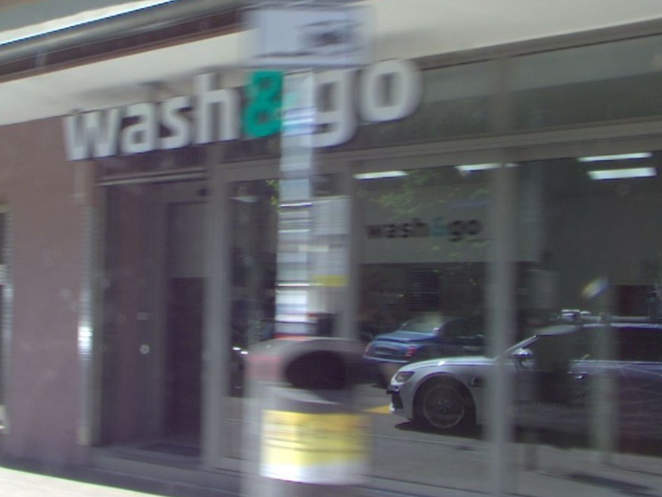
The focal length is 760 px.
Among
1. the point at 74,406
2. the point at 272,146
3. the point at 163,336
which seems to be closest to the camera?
the point at 272,146

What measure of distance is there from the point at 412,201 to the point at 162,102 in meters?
5.56

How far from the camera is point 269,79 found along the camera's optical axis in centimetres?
283

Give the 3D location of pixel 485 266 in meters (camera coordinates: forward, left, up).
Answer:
(9.99, -1.86, -0.23)

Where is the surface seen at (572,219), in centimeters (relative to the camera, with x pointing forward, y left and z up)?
(1134, -324, 37)

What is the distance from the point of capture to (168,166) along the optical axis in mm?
6894

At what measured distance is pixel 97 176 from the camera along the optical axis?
6.34 meters

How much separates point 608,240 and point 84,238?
746 cm

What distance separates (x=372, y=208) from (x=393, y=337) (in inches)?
96.0

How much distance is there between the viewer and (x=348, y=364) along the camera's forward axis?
557 centimetres

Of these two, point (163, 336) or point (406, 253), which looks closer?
point (163, 336)

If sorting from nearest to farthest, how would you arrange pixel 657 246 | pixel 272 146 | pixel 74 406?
pixel 657 246
pixel 272 146
pixel 74 406

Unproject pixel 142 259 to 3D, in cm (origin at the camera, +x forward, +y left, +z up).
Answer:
(699, 179, -10)

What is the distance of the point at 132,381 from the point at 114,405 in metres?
0.28

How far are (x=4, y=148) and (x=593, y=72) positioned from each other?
4927mm

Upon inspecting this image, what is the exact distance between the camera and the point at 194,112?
5.33m

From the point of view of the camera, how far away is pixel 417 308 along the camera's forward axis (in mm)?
10246

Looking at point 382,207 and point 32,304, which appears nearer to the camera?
point 32,304

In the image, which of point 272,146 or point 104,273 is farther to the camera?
point 104,273

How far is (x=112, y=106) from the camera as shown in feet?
18.3

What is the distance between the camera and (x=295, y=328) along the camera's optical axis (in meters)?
5.66

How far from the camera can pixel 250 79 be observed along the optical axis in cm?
282

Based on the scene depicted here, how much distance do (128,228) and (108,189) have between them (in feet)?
1.36
